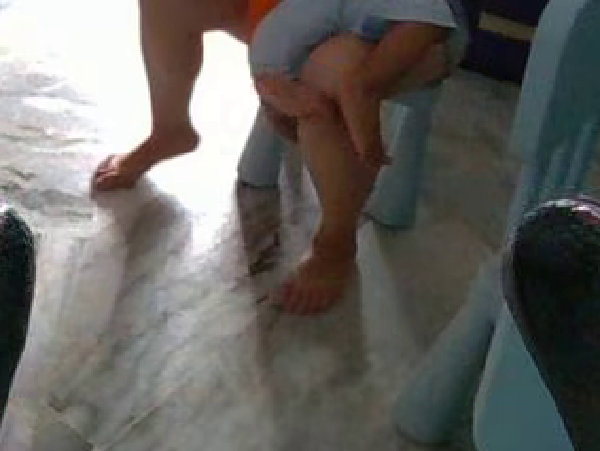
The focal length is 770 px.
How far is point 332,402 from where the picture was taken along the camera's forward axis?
3.713 feet

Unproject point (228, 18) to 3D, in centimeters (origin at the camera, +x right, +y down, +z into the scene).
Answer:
(-11.1, -31.9, 117.2)

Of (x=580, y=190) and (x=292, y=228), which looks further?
(x=292, y=228)

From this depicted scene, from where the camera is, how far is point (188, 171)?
1489 millimetres

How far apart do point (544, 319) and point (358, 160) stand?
3.325ft

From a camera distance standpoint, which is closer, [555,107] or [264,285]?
[555,107]

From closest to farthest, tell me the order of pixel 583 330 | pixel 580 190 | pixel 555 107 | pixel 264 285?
pixel 583 330
pixel 555 107
pixel 580 190
pixel 264 285

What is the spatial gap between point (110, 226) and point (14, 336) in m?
1.26

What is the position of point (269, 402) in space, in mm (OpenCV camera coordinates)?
(-44, 248, 1109)

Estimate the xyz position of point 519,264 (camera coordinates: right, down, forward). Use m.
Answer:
(0.029, 0.005, 0.107)

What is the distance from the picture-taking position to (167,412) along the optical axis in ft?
3.49

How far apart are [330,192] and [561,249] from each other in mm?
1063

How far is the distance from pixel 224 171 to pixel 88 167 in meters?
0.26

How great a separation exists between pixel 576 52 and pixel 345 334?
2.030ft

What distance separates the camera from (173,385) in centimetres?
109.8

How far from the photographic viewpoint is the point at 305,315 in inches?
49.38

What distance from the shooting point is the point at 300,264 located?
133.3 centimetres

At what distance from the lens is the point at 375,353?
4.014 ft

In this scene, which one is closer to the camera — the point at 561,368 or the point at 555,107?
the point at 561,368

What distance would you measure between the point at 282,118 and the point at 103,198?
430 mm

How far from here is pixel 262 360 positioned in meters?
1.16

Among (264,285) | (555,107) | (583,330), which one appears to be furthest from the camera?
(264,285)

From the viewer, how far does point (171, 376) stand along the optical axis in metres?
1.11
